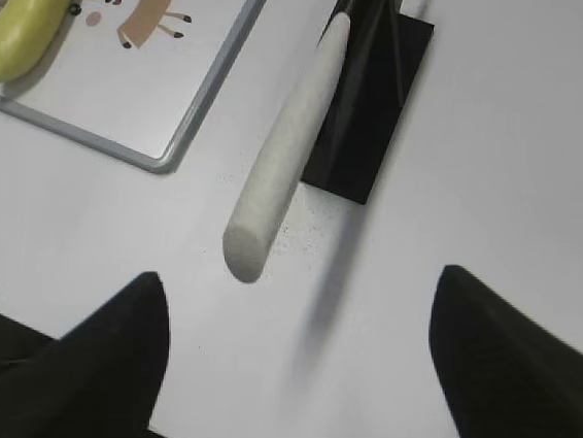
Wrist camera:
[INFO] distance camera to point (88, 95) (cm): 37.0
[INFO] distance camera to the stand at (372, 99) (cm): 35.2
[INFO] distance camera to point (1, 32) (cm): 34.6
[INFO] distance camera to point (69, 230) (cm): 35.1
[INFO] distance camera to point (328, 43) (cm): 22.6
